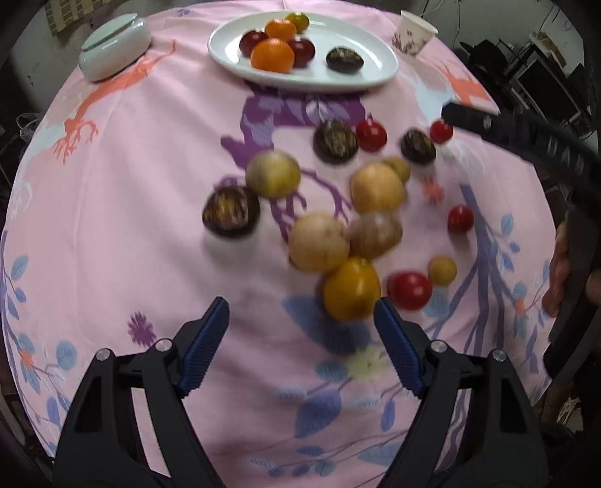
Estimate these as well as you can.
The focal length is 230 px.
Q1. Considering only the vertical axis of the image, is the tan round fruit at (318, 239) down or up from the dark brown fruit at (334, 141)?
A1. down

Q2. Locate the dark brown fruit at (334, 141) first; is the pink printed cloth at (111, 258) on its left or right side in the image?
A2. left

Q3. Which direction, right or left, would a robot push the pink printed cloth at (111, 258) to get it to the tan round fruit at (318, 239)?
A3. right

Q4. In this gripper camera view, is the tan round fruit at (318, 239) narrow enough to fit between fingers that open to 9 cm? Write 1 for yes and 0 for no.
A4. 1

